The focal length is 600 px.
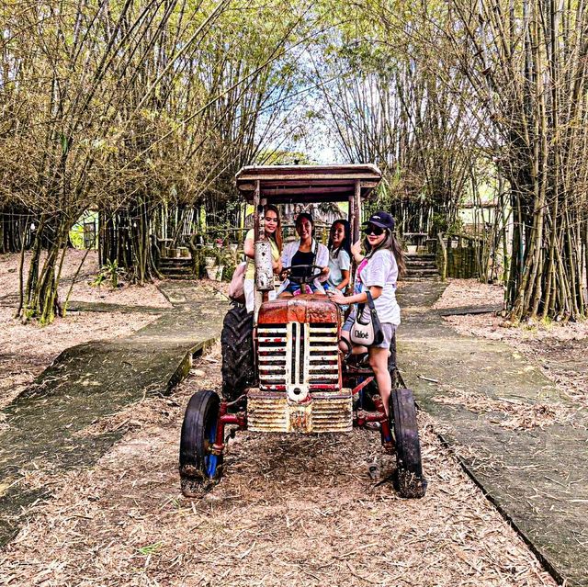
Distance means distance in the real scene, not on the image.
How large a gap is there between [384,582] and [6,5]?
14.2 ft

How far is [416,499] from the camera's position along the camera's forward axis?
10.7 ft

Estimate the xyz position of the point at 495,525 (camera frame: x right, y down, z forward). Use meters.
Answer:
(0.99, 1.14, 2.94)

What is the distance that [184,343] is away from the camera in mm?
6992

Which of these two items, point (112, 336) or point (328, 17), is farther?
point (328, 17)

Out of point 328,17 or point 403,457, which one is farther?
point 328,17

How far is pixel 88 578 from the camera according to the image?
2529 millimetres

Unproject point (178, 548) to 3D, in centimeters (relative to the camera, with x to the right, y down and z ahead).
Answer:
(-53, 118, 275)

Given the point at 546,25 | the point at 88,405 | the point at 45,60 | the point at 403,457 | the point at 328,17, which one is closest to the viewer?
the point at 403,457

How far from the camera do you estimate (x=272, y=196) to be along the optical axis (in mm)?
4867

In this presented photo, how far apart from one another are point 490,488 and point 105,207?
8050 millimetres

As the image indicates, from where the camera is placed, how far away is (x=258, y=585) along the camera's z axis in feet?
8.05

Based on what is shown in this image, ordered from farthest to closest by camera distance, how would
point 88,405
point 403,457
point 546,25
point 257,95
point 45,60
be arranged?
point 257,95 → point 546,25 → point 45,60 → point 88,405 → point 403,457

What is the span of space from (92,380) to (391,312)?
3.20 meters

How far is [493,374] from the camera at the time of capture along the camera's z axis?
18.8 ft

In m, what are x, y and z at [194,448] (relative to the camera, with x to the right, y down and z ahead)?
(-0.53, 0.83, 3.18)

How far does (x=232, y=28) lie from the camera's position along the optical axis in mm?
12562

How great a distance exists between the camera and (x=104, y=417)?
184 inches

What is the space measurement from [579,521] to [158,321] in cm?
729

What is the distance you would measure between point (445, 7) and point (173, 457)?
9.64 m

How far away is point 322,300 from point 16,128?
117 inches

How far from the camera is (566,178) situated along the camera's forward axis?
7.69m

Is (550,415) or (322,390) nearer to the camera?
(322,390)
